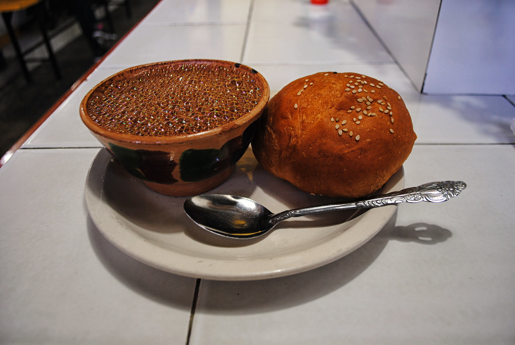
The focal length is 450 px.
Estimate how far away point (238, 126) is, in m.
0.260
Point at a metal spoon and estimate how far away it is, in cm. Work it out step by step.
Position in the image: (264, 220)
Opposite edges: (192, 220), (466, 185)
Span in the image = √((466 − 192)² + (220 − 185)²) = 276 px
Physical span ≈ 16.6 cm
Distance from the camera = focal length × physical span / span in the image = 450 × 16.6 / 276 = 27.1 cm
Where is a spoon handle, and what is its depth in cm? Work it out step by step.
Position in the image: (386, 199)
Opposite edges: (271, 219), (465, 185)
Span in the image = √((465 − 271)² + (219 − 185)²) = 197 px
Physical span ≈ 11.7 cm
Distance from the camera = focal length × physical span / span in the image = 450 × 11.7 / 197 = 26.7 cm
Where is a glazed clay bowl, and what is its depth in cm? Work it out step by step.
Position in the image: (177, 121)
Opposite edges: (89, 128), (261, 114)
Span in the image = √((261 − 89)² + (128 − 114)²) = 173 px
Physical span ≈ 10.7 cm
Distance from the camera = focal length × physical span / span in the image = 450 × 10.7 / 173 = 27.8 cm
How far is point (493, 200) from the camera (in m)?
0.304
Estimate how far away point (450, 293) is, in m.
0.241
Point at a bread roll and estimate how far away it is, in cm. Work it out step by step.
Position in the image: (335, 134)
Opposite edges: (254, 137), (414, 132)
Span in the image = √((414 − 254)² + (137 − 132)²) = 160 px
Physical span ≈ 9.9 cm
Distance from the camera = focal length × physical span / span in the image = 450 × 9.9 / 160 = 27.8 cm
